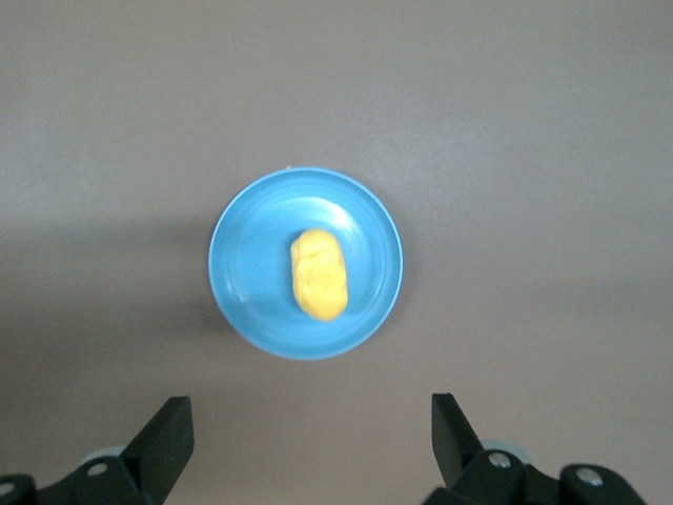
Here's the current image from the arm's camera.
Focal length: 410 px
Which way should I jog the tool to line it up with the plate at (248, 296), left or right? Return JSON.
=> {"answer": "left"}
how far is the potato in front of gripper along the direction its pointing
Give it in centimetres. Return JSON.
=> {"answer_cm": 22.2}
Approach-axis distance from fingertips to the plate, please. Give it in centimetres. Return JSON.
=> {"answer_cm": 26.7}
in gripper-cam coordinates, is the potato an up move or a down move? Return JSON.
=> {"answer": "up"}
